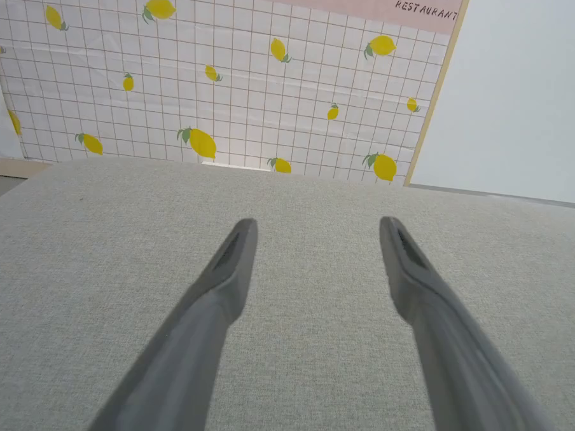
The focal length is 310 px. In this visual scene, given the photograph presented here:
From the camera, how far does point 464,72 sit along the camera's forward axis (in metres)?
1.018

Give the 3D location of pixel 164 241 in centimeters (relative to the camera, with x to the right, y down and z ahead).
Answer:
(-12.6, 2.6, 32.8)

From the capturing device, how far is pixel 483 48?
97.5 centimetres

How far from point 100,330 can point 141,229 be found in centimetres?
12.7

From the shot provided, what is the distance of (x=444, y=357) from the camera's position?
0.074 meters

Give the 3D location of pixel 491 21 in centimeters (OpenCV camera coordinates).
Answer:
(65.7, -62.7, 93.0)

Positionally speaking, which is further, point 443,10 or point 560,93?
point 560,93

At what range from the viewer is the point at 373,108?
931mm

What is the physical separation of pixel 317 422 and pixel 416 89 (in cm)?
94.1

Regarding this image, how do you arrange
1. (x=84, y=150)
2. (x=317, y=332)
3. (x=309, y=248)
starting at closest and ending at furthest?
1. (x=317, y=332)
2. (x=309, y=248)
3. (x=84, y=150)

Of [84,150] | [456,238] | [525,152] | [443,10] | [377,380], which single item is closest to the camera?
[377,380]

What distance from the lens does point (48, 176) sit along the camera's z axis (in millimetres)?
432

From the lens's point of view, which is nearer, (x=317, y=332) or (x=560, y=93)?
(x=317, y=332)

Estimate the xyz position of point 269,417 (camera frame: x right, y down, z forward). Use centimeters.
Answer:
(-1.2, 12.9, 20.0)

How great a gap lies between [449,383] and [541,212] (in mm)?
585

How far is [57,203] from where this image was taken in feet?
1.232

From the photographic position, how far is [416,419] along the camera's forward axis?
0.674 ft

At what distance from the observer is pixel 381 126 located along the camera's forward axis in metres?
0.959

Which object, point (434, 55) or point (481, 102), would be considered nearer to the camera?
point (434, 55)

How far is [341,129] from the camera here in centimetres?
96.7

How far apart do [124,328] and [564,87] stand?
1.481m

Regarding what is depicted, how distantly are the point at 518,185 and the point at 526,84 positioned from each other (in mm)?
422

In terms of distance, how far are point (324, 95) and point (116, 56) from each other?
59.2 cm
